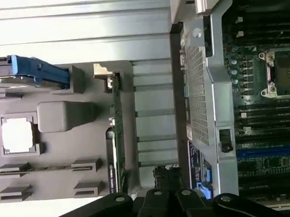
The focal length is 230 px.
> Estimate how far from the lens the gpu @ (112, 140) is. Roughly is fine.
0.28 m
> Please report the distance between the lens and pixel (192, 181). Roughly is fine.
0.34 m
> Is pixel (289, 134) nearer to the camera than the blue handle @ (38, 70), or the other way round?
the blue handle @ (38, 70)
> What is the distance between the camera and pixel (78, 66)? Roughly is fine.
0.35 m
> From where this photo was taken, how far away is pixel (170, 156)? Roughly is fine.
0.36 m
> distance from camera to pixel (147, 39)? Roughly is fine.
0.35 m
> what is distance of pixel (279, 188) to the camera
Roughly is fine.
0.34 m
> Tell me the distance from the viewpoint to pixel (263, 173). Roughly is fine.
0.34 m
